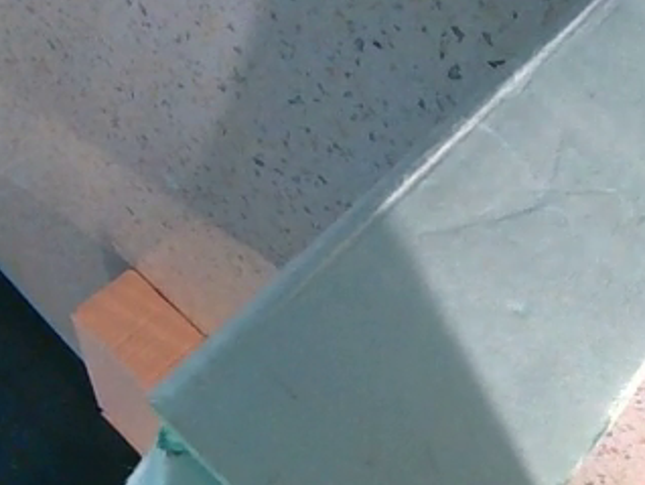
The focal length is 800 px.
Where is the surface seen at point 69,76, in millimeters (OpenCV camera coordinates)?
(-101, -67, 321)

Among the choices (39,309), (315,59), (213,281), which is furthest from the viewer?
(39,309)

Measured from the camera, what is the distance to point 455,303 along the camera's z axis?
0.325 feet

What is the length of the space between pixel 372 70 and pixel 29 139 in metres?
0.28

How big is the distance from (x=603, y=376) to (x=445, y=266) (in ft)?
0.09

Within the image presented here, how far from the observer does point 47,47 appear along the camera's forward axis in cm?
31.9

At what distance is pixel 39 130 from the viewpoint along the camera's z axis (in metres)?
0.40

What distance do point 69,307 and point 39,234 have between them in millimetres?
98

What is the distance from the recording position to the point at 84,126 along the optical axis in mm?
345

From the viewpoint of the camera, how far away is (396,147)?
0.20m

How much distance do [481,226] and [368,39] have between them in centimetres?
9.0

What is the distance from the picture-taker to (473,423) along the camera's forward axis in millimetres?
95

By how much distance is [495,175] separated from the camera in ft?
0.35

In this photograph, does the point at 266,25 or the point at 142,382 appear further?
the point at 142,382

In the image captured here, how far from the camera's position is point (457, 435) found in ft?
0.31

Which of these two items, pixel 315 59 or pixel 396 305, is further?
pixel 315 59

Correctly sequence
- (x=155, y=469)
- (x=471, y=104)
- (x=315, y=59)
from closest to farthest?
(x=155, y=469), (x=471, y=104), (x=315, y=59)

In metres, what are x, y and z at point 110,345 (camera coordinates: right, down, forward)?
(-0.106, 0.052, 0.396)

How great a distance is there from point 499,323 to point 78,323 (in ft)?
1.11

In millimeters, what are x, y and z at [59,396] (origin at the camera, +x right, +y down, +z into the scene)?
(-257, 151, 771)

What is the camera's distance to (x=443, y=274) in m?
0.10

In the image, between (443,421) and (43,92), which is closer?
(443,421)

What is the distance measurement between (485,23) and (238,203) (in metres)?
0.15
